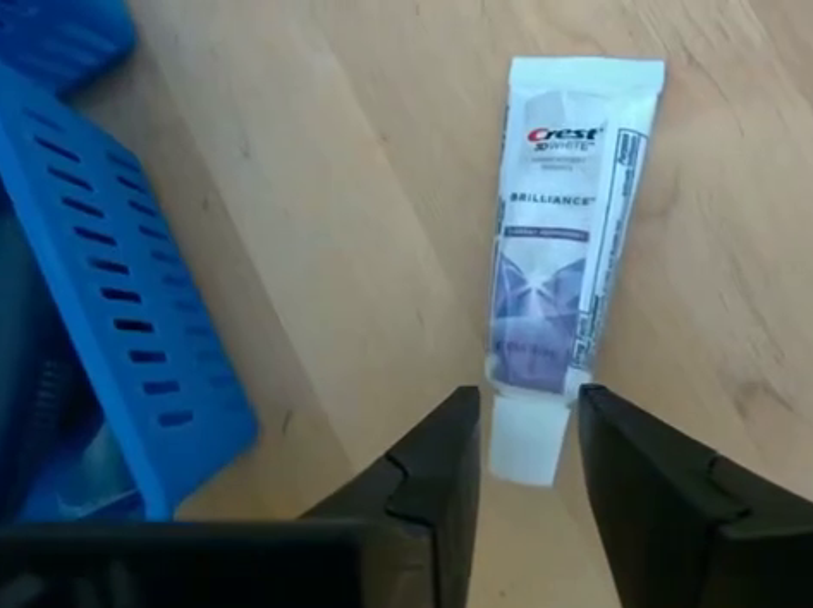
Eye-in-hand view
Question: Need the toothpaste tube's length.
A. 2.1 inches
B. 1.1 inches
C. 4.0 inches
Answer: C.

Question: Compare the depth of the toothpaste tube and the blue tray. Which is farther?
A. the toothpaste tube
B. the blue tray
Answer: A.

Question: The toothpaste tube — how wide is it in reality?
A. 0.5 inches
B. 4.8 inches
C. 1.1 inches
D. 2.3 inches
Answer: C.

